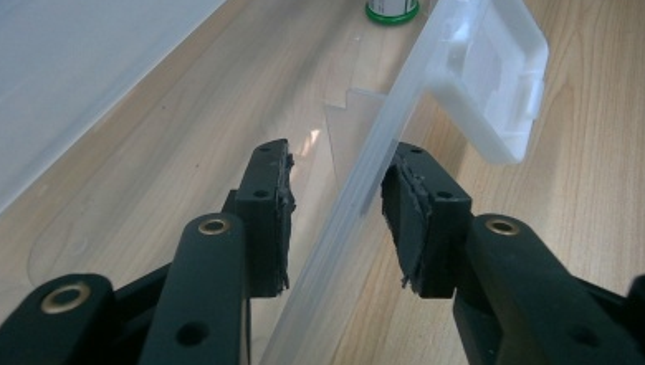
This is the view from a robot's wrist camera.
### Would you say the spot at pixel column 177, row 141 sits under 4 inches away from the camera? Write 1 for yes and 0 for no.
0

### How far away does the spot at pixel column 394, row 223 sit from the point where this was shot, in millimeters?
approximately 98 millimeters

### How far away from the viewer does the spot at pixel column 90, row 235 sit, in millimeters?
approximately 196 millimeters

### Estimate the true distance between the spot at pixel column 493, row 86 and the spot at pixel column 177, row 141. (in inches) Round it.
approximately 7 inches

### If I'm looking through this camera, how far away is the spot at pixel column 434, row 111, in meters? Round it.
approximately 0.22 meters

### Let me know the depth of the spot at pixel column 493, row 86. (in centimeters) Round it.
approximately 14 centimeters

